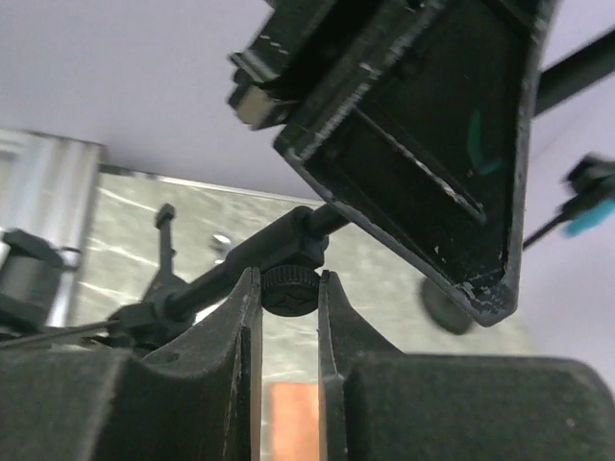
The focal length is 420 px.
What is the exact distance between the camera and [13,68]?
489mm

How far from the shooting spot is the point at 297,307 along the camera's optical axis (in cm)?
13.4

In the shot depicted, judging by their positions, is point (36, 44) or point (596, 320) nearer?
point (36, 44)

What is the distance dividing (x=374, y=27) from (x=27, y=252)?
34.2 centimetres

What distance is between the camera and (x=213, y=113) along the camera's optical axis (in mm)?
583

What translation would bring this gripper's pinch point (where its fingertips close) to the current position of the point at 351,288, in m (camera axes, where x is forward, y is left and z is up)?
(0.477, -0.070, -0.069)

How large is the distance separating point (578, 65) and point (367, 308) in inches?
21.11

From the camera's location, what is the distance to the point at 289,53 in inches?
3.72

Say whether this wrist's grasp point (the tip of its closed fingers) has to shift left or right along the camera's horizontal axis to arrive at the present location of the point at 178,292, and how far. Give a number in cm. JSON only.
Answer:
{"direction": "left", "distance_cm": 5.4}

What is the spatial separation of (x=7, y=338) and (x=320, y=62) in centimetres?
33.7

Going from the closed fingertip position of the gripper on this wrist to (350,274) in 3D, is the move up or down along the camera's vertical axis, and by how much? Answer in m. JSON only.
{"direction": "down", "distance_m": 0.049}

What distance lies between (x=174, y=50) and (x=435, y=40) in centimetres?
47.5

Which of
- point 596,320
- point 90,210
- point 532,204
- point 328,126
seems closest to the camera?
point 328,126

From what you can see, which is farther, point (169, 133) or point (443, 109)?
point (169, 133)

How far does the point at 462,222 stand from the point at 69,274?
1.562ft

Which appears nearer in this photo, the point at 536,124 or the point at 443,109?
the point at 443,109

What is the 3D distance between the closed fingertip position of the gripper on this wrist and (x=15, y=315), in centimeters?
26.7

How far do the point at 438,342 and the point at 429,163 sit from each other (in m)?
0.58

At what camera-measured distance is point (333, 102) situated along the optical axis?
0.10 meters

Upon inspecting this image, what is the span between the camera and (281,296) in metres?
0.13

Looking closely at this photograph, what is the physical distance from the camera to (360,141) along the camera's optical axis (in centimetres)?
11.6

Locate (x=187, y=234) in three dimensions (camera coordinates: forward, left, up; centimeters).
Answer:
(57.2, 16.4, -0.6)

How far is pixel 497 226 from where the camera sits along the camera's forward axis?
4.56 inches

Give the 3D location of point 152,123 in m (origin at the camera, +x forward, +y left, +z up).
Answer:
(0.580, 0.216, 0.149)

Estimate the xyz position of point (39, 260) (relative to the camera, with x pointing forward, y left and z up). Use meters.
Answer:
(0.338, 0.218, -0.025)

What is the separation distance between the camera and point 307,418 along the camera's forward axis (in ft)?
1.55

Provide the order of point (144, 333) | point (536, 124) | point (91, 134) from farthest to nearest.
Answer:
point (536, 124) → point (91, 134) → point (144, 333)
